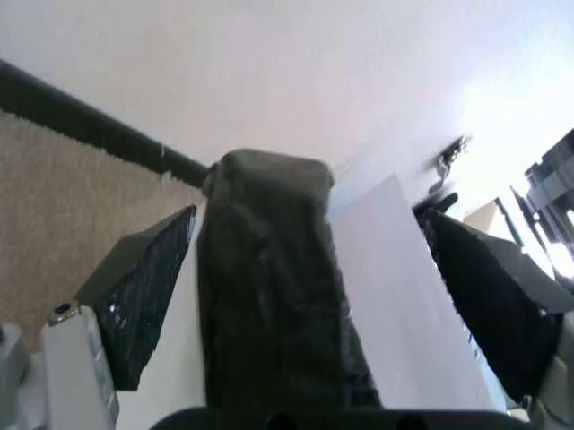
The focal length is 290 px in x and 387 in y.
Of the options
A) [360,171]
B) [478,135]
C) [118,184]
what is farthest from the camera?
[478,135]

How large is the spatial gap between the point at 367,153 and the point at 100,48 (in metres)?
0.841

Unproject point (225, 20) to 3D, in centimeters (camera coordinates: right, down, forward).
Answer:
(-8.1, -21.1, 40.8)

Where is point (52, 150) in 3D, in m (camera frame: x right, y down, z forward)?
(-0.324, -0.071, 0.403)

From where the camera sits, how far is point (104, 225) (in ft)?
1.433

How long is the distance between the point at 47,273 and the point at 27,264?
0.020 m

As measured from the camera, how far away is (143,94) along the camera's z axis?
1.464 ft

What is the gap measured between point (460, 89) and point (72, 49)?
3.426 feet

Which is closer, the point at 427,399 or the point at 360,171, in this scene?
the point at 427,399

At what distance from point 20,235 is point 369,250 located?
2.816ft

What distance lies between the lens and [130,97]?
1.441 feet

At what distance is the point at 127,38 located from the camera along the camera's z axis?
370mm

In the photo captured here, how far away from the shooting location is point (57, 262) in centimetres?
35.9

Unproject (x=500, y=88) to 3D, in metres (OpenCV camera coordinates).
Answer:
(0.833, -0.369, 1.082)

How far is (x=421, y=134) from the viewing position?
1118 millimetres

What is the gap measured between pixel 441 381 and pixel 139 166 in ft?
2.945

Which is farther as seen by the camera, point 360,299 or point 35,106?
point 360,299

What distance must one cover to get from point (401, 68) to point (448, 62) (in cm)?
18.4

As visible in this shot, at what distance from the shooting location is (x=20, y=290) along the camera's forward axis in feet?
1.034

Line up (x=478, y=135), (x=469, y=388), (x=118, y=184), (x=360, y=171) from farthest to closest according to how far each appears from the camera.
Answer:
1. (x=478, y=135)
2. (x=360, y=171)
3. (x=469, y=388)
4. (x=118, y=184)

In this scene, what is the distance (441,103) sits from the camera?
0.965 meters

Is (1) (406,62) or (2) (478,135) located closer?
(1) (406,62)

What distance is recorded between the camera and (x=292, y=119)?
2.177 feet
